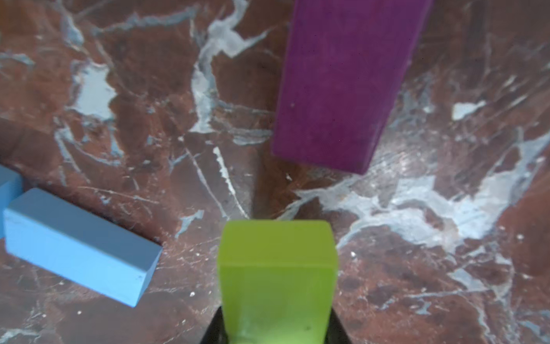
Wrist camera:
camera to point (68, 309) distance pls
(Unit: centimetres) About 16.5 cm.
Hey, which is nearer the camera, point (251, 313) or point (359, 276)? Point (251, 313).
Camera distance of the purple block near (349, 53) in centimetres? About 6.0 cm.
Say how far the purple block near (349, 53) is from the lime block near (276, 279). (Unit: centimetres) About 5.3 cm.
